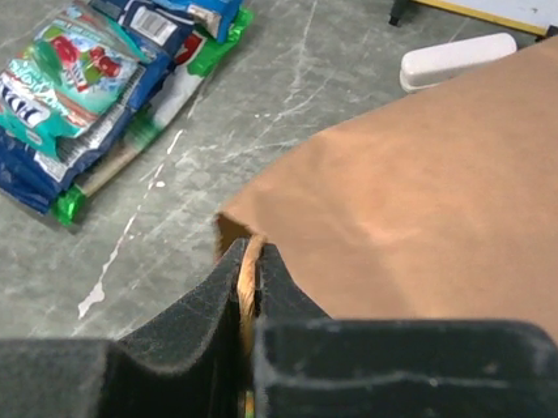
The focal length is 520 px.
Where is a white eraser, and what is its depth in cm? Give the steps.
Location: (431, 65)
Opposite edges: (400, 75), (512, 38)
Size in pixels = √((512 - 400)² + (75 - 38)²) = 118 px
Real size ≈ 10.7 cm
Distance from the camera = focal length × real size / size in pixels = 520 × 10.7 / 118 = 47.2 cm
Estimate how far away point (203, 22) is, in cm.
53.1
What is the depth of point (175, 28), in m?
0.51
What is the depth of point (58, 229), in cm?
52.6
